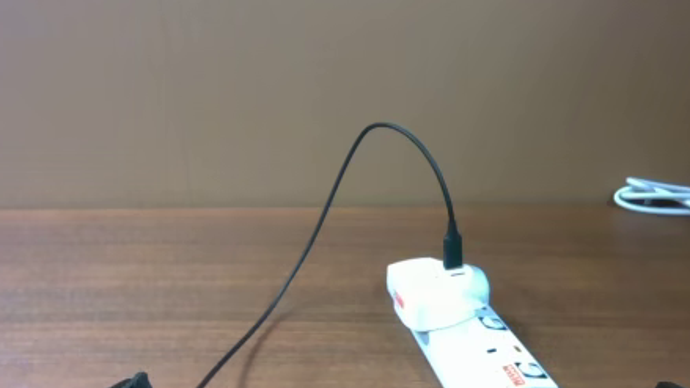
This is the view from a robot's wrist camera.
Is the separation between the strip at column 492, row 374 and the camera under 0.7 m?
yes
Is pixel column 154, row 352 or is pixel column 16, row 11 the farther one from the camera?
pixel column 16, row 11
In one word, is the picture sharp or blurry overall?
Blurry
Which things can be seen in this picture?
A white power strip, a white plug adapter, a black cable and a coiled white cable are on a wooden surface.
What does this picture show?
A black cable arches up from a white adapter plugged into a white power strip on a brown wooden surface, with a coiled white cable off to the right.
